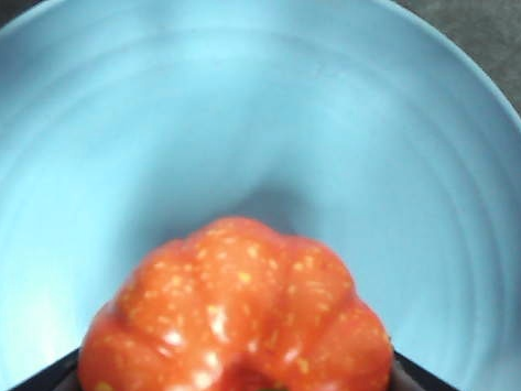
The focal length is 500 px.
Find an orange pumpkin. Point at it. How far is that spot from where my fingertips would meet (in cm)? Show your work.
Where the fingertips would meet: at (235, 358), depth: about 13.4 cm
Orange pumpkin: at (232, 332), depth: about 10.1 cm
Forward = object depth - fingertip depth = 10.1 - 13.4 = -3.3 cm
Right of the fingertips: about 0.0 cm
Down from the fingertips: about -1.2 cm
Distance = sqrt(forward^2 + right^2 + down^2) = sqrt((-3.3)^2 + 0.0^2 + (-1.2)^2) = 3.5 cm
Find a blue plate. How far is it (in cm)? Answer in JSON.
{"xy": [96, 165], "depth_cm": 15.5}
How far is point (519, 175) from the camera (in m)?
0.145
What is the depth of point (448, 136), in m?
0.150
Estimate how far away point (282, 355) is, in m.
0.101
